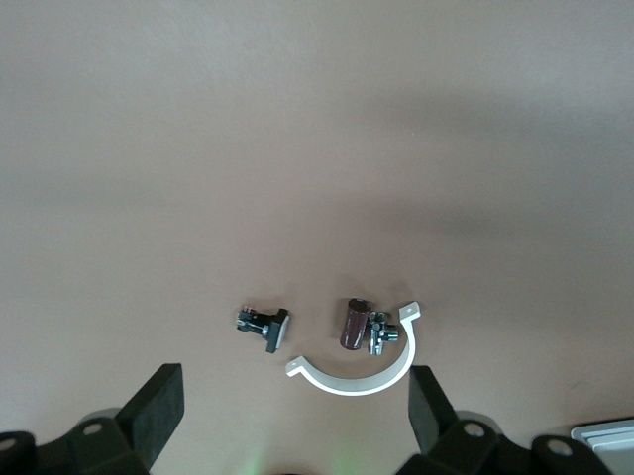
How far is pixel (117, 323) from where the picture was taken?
525 millimeters.

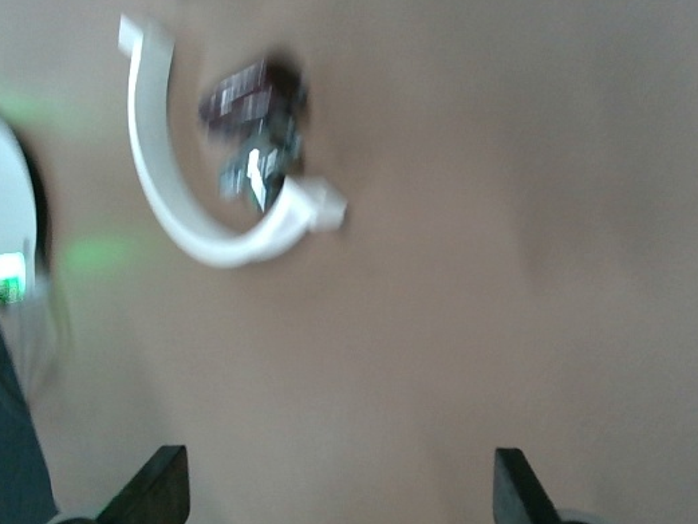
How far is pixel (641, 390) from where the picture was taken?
198 millimeters.

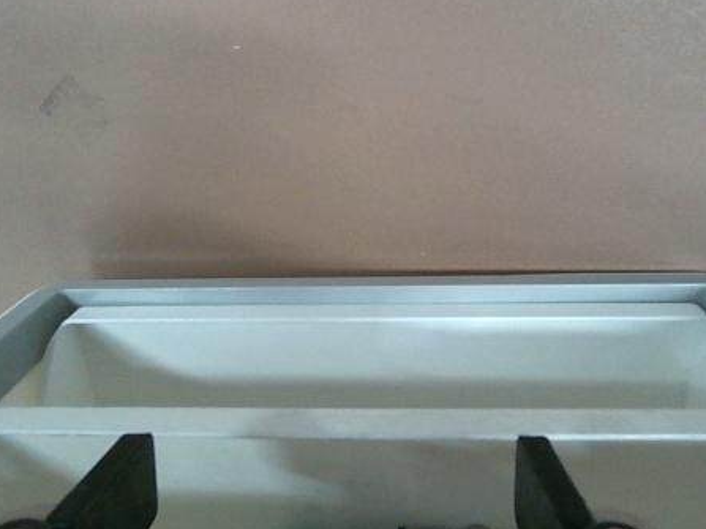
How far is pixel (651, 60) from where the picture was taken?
210 millimeters.

